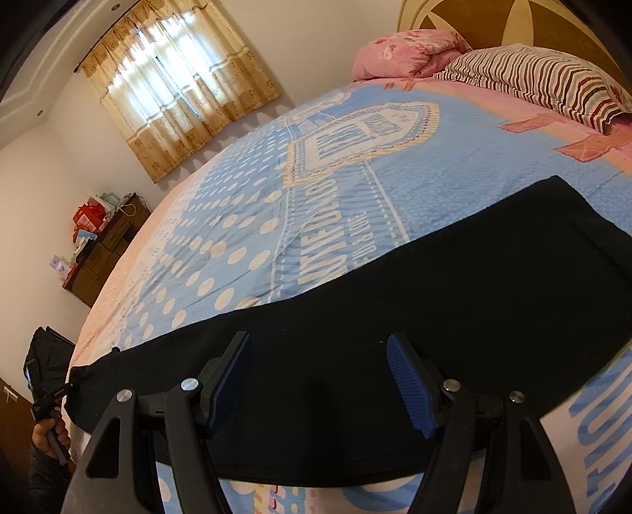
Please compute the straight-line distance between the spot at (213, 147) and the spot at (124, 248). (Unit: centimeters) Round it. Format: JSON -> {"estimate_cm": 134}
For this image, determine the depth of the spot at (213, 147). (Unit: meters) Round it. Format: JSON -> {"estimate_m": 1.96}
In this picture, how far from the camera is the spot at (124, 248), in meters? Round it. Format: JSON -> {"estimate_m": 1.84}
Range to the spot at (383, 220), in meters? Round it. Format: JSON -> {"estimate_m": 0.21}
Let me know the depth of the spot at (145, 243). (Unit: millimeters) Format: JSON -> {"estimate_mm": 715}
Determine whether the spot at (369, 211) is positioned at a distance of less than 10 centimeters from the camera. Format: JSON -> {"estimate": false}
